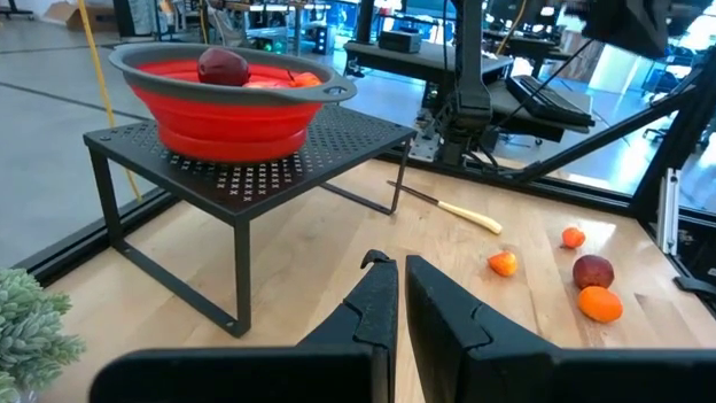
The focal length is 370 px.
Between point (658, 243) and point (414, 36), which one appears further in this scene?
point (414, 36)

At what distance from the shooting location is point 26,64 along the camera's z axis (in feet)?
12.692

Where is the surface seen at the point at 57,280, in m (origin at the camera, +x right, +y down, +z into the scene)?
(-0.302, 0.080, 0.375)

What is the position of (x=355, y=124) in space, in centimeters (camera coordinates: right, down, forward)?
(-0.4, -10.3, 50.1)

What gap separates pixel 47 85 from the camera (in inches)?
132.89

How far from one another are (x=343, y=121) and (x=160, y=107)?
0.837ft

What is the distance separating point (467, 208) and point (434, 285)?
0.566 metres

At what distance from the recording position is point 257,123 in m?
0.301

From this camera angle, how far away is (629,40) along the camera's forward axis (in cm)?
35.4

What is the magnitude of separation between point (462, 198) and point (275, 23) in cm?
483.6

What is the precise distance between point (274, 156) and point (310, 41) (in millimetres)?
5207

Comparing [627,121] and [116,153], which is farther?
[627,121]

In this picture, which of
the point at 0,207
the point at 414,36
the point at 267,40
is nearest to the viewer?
the point at 414,36

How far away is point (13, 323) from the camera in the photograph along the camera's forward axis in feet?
0.694

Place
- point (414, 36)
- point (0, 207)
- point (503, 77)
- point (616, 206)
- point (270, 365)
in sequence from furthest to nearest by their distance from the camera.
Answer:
point (0, 207), point (503, 77), point (414, 36), point (616, 206), point (270, 365)

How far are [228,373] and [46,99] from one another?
4.183 metres

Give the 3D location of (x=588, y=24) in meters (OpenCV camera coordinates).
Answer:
(0.236, -0.182, 0.375)

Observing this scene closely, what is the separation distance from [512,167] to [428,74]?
1.536 feet

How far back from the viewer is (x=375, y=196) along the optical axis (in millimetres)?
620

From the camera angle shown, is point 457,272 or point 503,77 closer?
point 457,272

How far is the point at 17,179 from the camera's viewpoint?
2.066 metres

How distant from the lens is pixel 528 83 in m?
1.195

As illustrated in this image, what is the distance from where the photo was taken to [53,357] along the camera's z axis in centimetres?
23.1
